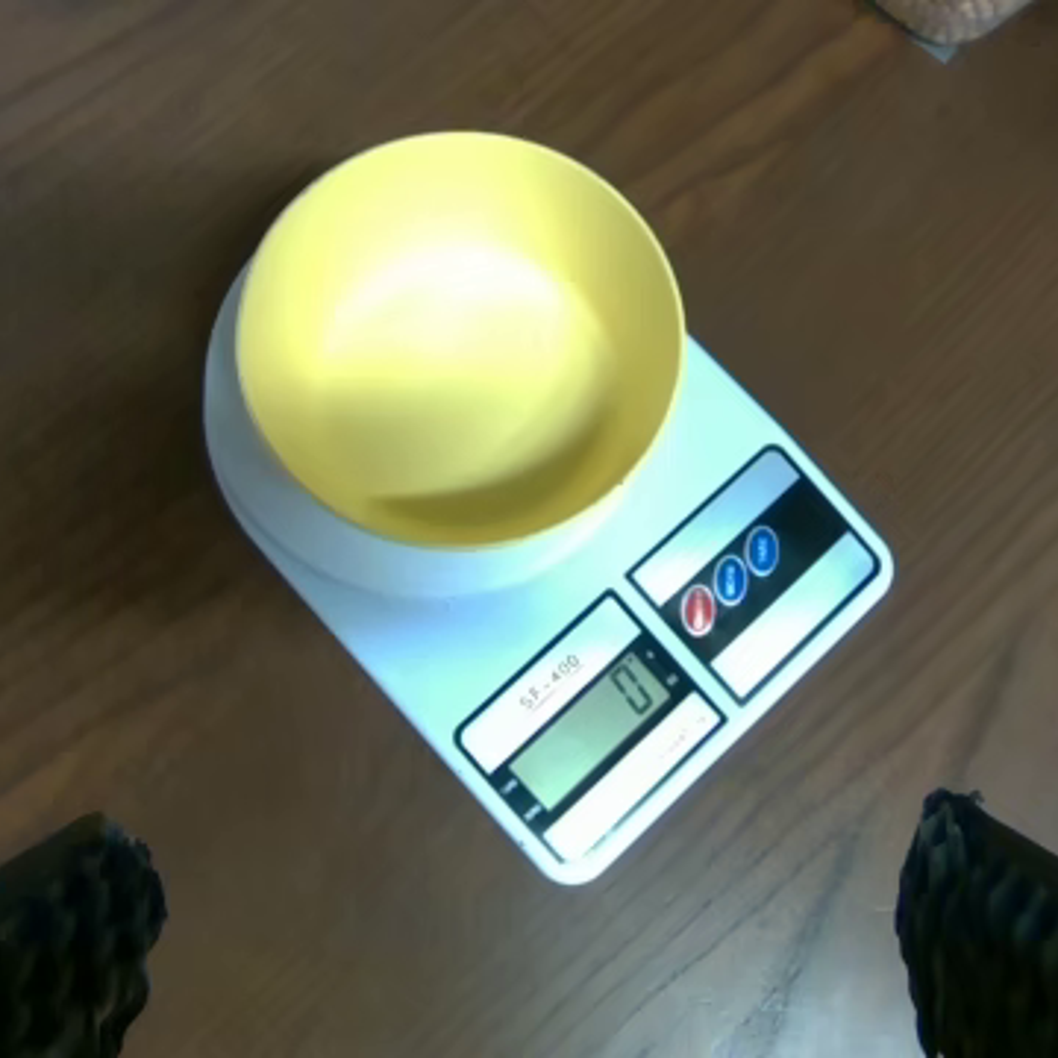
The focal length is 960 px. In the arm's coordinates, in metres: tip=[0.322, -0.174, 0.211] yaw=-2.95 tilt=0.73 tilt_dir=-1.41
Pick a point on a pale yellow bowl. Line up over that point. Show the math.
Pale yellow bowl: at (459, 327)
Spot straight below the gripper: (506, 819)
Offset right in the image ≈ -0.017 m
Offset up in the image ≈ 0.147 m
Image right, in the arm's axes = (cos(yaw), sin(yaw)) = (cos(-2.95), sin(-2.95)) = (-0.982, -0.190)
Image up, in the arm's axes = (-sin(yaw), cos(yaw)) = (0.190, -0.982)
Move = offset right × image right + offset up × image up = -0.017 × (-0.982, -0.190) + 0.147 × (0.190, -0.982) = (0.045, -0.141) m
New position = tip + move = (0.322, -0.174) + (0.045, -0.141) = (0.367, -0.315) m
Distance to move = √(0.045² + (-0.141)²) = 0.148 m
Lined up already (within 0.02 m)? 0.148 ≥ 0.02, so no
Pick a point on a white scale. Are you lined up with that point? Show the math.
White scale: at (586, 656)
Spot straight below the gripper: (506, 819)
Offset right in the image ≈ 0.024 m
Offset up in the image ≈ 0.049 m
Image right, in the arm's axes = (cos(yaw), sin(yaw)) = (cos(-2.95), sin(-2.95)) = (-0.982, -0.190)
Image up, in the arm's axes = (-sin(yaw), cos(yaw)) = (0.190, -0.982)
Move = offset right × image right + offset up × image up = 0.024 × (-0.982, -0.190) + 0.049 × (0.190, -0.982) = (-0.014, -0.053) m
New position = tip + move = (0.322, -0.174) + (-0.014, -0.053) = (0.308, -0.227) m
Distance to move = √((-0.014)² + (-0.053)²) = 0.055 m
Lined up (within 0.02 m)? 0.055 ≥ 0.02, so no
